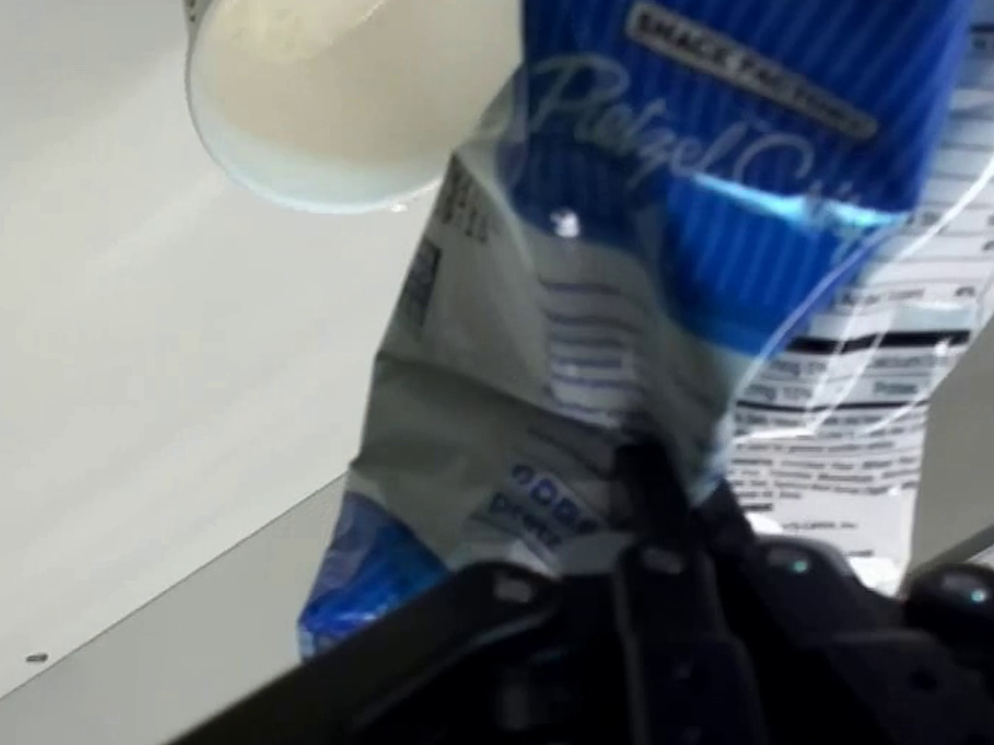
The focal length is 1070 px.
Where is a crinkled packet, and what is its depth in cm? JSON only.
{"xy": [706, 278], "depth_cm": 12.5}
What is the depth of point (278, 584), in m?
0.59
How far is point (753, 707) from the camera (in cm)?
9.3
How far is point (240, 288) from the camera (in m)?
0.46
